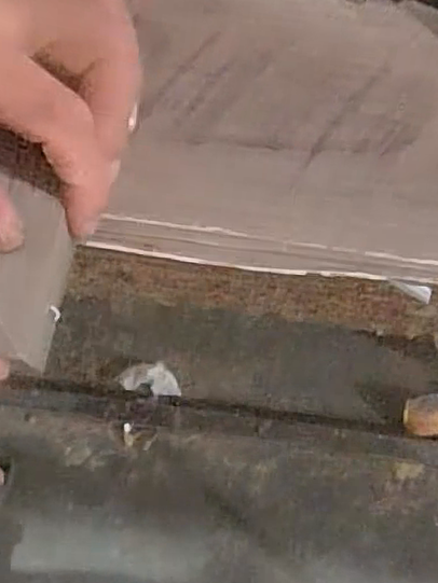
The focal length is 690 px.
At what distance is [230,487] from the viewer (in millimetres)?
1070

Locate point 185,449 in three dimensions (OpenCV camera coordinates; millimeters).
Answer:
(-55, 254, 1084)

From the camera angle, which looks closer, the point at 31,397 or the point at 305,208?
the point at 305,208

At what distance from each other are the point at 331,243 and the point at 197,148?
65mm

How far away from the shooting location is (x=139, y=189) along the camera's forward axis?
27.5cm

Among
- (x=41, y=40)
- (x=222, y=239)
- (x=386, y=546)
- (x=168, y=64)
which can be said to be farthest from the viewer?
(x=386, y=546)

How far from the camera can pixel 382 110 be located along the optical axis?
27.8 cm

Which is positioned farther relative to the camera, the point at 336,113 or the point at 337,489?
the point at 337,489

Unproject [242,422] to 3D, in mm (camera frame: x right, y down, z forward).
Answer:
(37, 211, 1084)

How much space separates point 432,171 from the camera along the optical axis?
267mm

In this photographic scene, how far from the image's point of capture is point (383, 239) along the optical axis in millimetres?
259

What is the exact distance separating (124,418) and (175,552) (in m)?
0.226

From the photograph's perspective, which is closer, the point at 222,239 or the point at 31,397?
the point at 222,239

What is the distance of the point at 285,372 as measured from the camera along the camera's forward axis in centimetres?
111.7

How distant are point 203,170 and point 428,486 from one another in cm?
89.3

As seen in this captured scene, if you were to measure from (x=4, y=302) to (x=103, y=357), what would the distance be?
35.20 inches

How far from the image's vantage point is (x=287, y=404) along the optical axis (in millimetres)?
1093

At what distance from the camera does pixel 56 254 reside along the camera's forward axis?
25.2 cm

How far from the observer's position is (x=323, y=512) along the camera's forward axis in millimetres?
1047

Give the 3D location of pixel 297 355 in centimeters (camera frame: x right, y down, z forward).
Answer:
(12.9, 10.6, 112.3)

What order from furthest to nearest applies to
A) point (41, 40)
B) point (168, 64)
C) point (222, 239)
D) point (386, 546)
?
point (386, 546) > point (168, 64) > point (222, 239) > point (41, 40)

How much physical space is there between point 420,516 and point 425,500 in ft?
0.088

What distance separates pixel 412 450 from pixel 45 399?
584 mm
